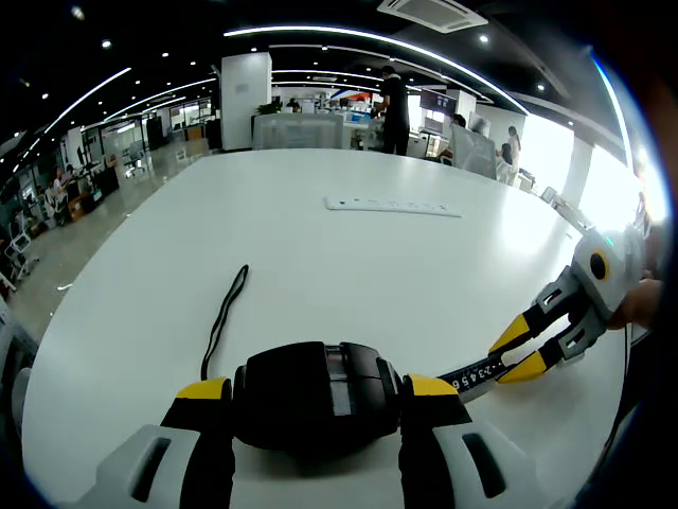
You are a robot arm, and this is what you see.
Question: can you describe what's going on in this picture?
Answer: a gripper is working over a big white table while a second gripper on the right pulls at the end of a tape. behind the table there's an open office with a dark ceiling, bright strip lights and several people around.

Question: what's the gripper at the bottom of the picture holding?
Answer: it's gripping a black tape measure between its two yellow-tipped fingers.

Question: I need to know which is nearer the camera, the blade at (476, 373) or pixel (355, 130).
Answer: The blade at (476, 373).

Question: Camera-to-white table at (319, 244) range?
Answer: Roughly 28.8 cm.

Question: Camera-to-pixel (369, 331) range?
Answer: Roughly 19.2 cm.

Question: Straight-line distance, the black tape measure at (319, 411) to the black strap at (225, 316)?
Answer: Roughly 15.5 cm.

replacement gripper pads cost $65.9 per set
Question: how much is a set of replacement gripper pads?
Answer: $65.9 per set

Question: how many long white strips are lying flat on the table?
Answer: there's just one long white strip on the table.

